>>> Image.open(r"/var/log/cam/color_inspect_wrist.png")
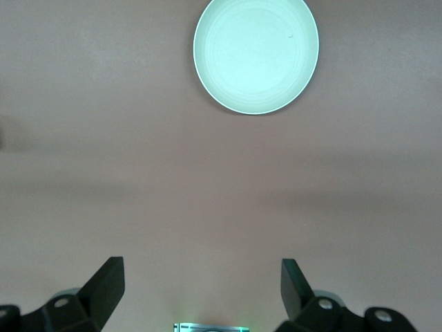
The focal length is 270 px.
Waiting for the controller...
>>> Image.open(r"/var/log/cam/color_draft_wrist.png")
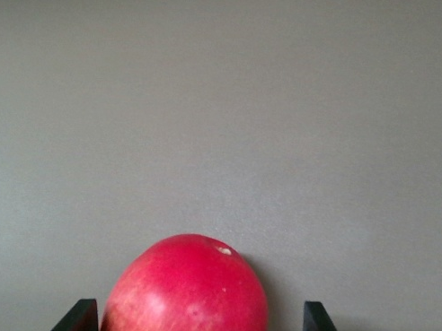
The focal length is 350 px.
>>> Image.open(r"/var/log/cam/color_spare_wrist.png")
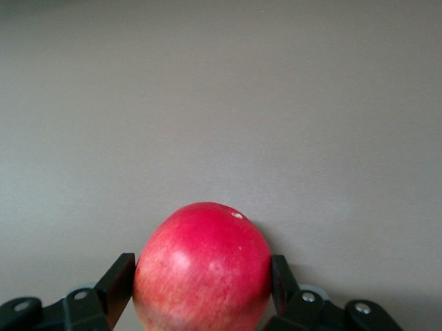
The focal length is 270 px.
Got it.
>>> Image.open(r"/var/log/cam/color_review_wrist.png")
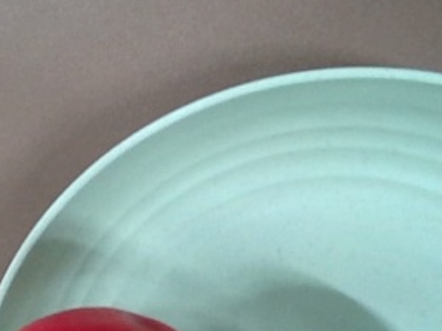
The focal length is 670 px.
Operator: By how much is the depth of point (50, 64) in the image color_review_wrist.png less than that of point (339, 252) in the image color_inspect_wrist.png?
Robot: 15.1 in
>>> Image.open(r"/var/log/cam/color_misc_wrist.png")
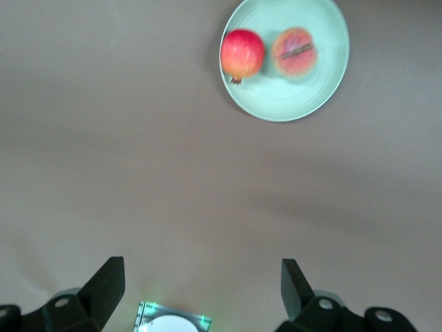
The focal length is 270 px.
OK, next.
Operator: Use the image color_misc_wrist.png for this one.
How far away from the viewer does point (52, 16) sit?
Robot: around 19.1 in
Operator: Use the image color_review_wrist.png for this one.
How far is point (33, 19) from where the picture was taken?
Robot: around 8.1 in
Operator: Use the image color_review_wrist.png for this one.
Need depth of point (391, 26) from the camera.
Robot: around 8.1 in
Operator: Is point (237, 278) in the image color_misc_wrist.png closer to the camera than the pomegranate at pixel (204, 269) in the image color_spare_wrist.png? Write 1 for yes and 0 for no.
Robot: 0
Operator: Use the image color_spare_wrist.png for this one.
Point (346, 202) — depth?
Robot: around 7.1 in
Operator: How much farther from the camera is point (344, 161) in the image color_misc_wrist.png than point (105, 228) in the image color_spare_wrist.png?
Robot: 12.2 in
